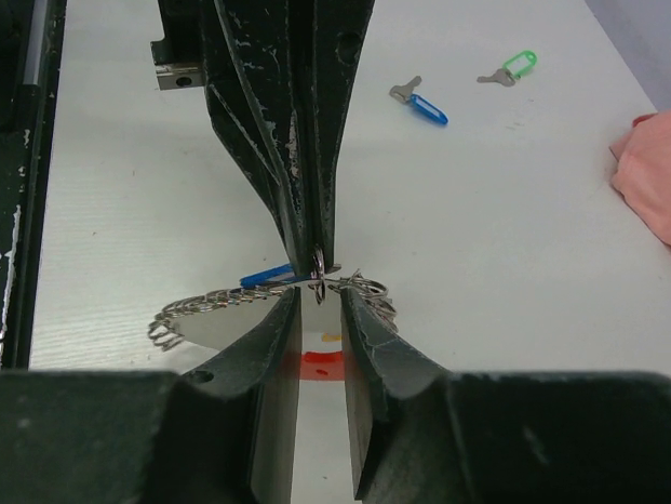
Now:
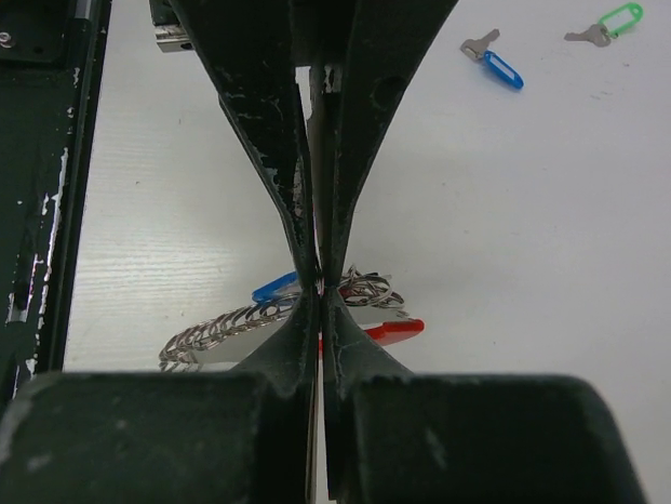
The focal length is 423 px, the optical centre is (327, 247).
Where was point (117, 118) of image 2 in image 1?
[70, 174]
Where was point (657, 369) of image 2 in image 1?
[600, 360]
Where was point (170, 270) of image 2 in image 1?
[133, 315]
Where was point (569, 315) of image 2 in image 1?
[517, 319]
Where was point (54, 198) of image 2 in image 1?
[7, 255]
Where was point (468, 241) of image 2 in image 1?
[417, 261]
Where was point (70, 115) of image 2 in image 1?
[22, 174]
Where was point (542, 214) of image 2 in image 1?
[480, 231]
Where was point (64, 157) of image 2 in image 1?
[17, 214]
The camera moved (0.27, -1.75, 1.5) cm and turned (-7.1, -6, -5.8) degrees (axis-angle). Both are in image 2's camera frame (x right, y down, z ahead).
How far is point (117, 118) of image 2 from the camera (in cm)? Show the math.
Match in image 1: (70, 174)
Lens distortion: small
With the camera's turn undone = (70, 174) rotated by (7.1, 6, 5.8) degrees = (131, 101)
Shift in y = 101 - 118 = -17 px
Pixels from centre = 101 - 247 = -146 px
Depth = (focal length * move down - pixels from centre * move ahead) / shift = (423 * (-1.75) - (-146) * 1.5) / (-17) = (-740.25 - (-219)) / (-17) = -521.25 / (-17) = 30.7 cm
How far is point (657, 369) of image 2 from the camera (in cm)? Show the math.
Match in image 1: (600, 360)
Lens distortion: small
With the camera's turn undone = (600, 360) rotated by (7.1, 6, 5.8) degrees = (647, 342)
Shift in y = 342 - 369 = -27 px
Pixels from centre = 342 - 247 = 95 px
Depth = (focal length * move down - pixels from centre * move ahead) / shift = (423 * (-1.75) - 95 * 1.5) / (-27) = (-740.25 - 142.5) / (-27) = -882.75 / (-27) = 32.7 cm
